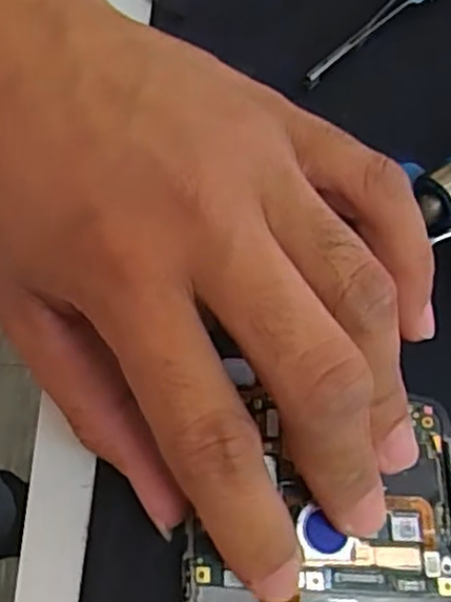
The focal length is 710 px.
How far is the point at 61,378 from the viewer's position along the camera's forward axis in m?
0.180

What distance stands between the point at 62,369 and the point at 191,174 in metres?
0.062

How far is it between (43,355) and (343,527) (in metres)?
0.085

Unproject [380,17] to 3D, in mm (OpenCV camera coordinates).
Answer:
(52, -95, 238)

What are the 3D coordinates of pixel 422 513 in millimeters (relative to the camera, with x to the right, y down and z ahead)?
(49, 53, 195)

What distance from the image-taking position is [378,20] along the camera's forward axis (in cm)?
23.8

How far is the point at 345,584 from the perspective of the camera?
19.2 centimetres

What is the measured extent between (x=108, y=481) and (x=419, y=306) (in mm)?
93

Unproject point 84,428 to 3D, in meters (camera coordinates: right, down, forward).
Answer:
(-0.035, 0.032, 0.179)

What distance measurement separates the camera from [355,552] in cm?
19.1

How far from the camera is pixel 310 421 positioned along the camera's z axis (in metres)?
0.151

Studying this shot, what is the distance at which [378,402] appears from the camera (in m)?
0.181

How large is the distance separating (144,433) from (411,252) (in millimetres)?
79

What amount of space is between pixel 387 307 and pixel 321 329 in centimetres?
2.2

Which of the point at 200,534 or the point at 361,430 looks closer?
the point at 361,430

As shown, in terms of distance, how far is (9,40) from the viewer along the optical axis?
0.586 feet

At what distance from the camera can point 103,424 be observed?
0.585ft

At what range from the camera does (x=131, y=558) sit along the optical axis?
192mm

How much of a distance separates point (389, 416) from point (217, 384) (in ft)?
0.173

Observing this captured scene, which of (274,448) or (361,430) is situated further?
(274,448)

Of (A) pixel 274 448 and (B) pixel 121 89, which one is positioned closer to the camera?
(B) pixel 121 89
